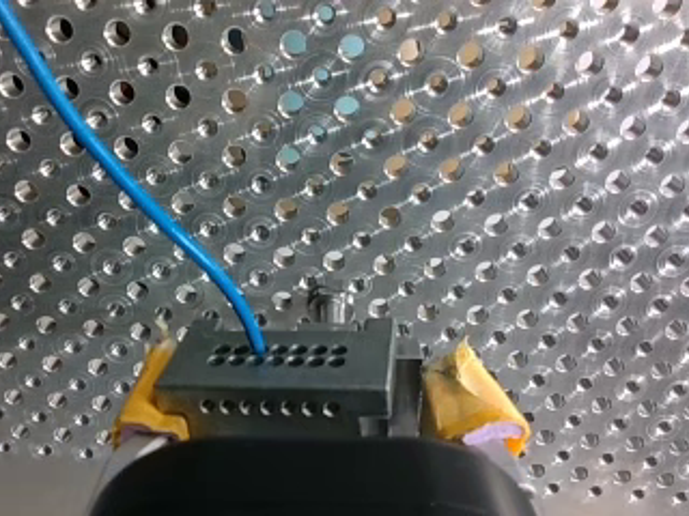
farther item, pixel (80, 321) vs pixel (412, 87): pixel (80, 321)
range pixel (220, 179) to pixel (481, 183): 9.8cm
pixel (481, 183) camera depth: 24.8cm
